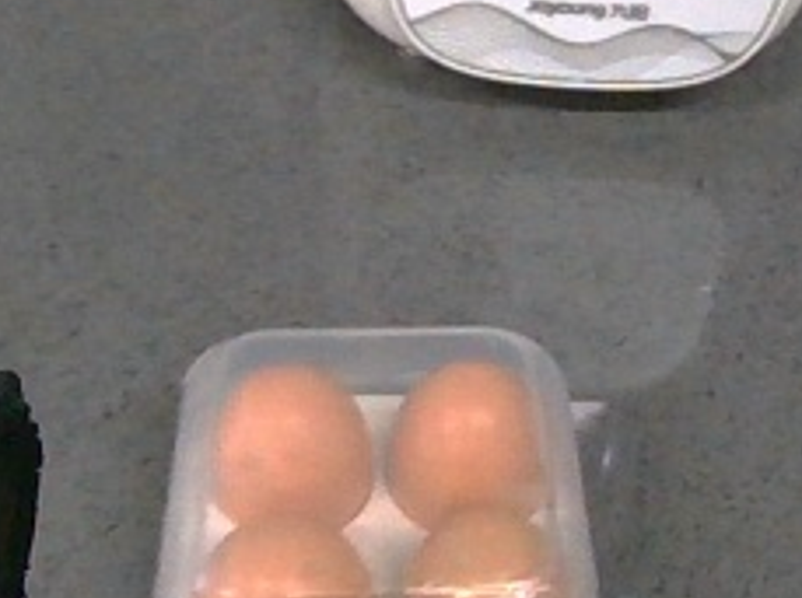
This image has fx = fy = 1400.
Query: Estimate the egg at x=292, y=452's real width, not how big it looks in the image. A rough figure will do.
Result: Probably around 0.04 m.
